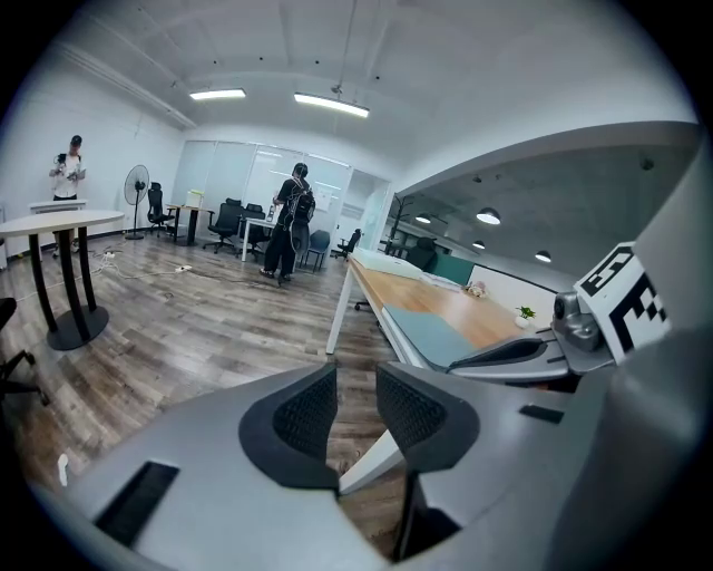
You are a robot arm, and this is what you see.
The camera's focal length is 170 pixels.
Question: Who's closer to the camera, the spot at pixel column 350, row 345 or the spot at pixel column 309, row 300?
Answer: The spot at pixel column 350, row 345, I think.

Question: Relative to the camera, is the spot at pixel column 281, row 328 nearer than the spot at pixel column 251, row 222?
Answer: Yes.

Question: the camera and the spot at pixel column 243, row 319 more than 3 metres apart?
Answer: No.

